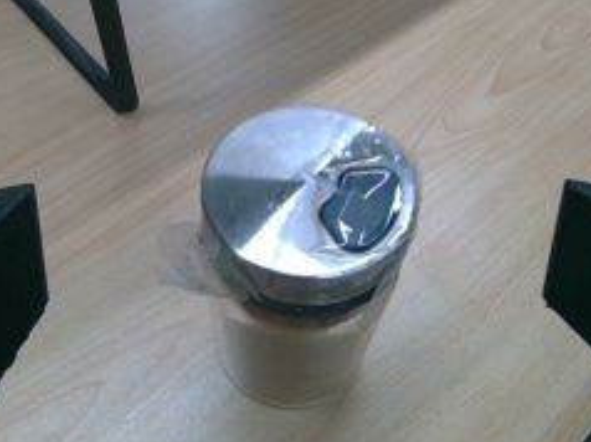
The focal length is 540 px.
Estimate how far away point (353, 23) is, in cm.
45.6
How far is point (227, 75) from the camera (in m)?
0.424
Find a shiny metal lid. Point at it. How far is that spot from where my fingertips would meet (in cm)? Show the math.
Where the fingertips would meet: pixel (281, 205), depth ~ 11.4 cm
Shiny metal lid: pixel (326, 261), depth ~ 16.5 cm
Ahead = object depth - fingertip depth = 16.5 - 11.4 = 5.1 cm
Right of the fingertips ~ 1.8 cm
Down from the fingertips ~ 2.1 cm
Total distance = sqrt(ahead**2 + right**2 + down**2) = sqrt(5.1**2 + 1.8**2 + 2.1**2) = 5.8 cm
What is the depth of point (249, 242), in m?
0.170
